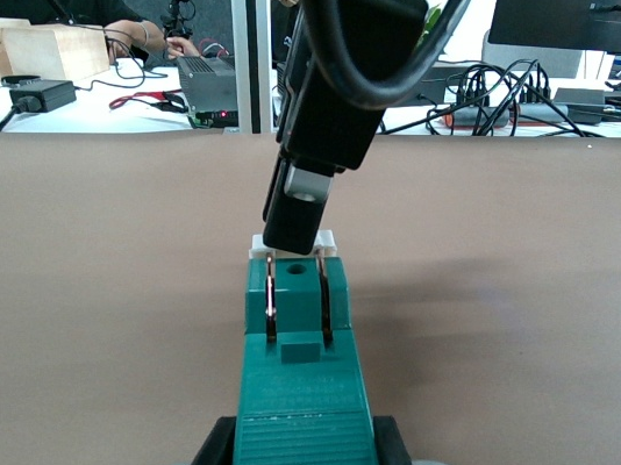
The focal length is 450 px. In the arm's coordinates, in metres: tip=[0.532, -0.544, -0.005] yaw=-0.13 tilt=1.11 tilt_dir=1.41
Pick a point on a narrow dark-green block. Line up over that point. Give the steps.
Narrow dark-green block: at (305, 387)
Spot straight below the gripper: (307, 440)
Offset right in the picture ~ -0.001 m
Offset up in the picture ~ -0.001 m
Picture right, in the arm's axes = (cos(yaw), sin(yaw)) = (cos(-0.13), sin(-0.13)) = (0.992, -0.130)
Picture up, in the arm's axes = (-sin(yaw), cos(yaw)) = (0.130, 0.992)
Move = offset right * picture right + offset up * picture up = -0.001 * (0.992, -0.130) + (-0.001) * (0.130, 0.992) = (-0.001, -0.001) m
New position = tip + move = (0.532, -0.544) + (-0.001, -0.001) = (0.531, -0.545) m
Distance to move = sqrt((-0.001)**2 + (-0.001)**2) = 0.001 m
Lined up already (within 0.02 m)? 0.001 < 0.02, so yes
